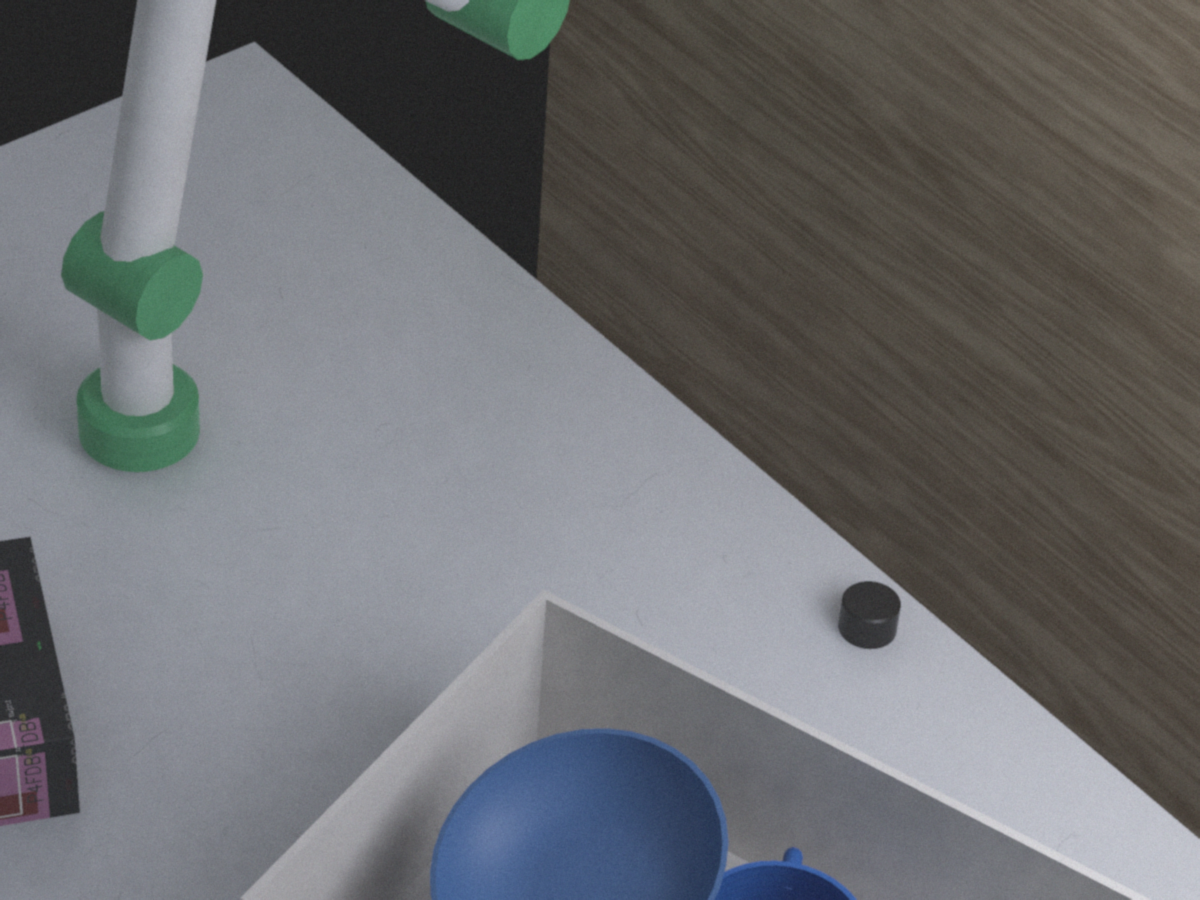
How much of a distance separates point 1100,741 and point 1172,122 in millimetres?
511

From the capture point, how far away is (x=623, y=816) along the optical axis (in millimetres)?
1732

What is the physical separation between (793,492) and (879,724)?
66.1 cm

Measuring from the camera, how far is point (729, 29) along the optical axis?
2.399m

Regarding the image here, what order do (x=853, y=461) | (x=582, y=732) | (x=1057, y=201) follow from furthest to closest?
(x=853, y=461) → (x=1057, y=201) → (x=582, y=732)

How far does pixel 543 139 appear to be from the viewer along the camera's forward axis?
3451 mm

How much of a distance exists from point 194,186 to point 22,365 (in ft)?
0.665

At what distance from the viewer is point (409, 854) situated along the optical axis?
180.0cm

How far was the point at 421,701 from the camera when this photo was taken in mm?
1918

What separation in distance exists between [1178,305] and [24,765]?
2.572 ft

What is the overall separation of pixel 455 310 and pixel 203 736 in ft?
1.280

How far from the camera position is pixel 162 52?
1884mm

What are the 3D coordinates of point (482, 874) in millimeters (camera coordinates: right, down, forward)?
(-59, 212, 1721)

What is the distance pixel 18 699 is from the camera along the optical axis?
5.972 feet

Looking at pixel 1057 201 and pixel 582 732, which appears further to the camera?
pixel 1057 201

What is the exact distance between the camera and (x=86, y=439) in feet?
6.684

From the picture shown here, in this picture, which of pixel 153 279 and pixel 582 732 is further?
pixel 153 279

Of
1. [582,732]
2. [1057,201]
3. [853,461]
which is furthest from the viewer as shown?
[853,461]

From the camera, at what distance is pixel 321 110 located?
7.577ft

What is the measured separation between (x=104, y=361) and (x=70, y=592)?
0.461 feet

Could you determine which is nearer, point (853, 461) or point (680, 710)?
point (680, 710)

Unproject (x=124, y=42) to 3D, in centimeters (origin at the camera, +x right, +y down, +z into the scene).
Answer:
(-48.7, -41.8, 353.1)

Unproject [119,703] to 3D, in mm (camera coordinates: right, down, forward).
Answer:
(-266, 140, 1905)
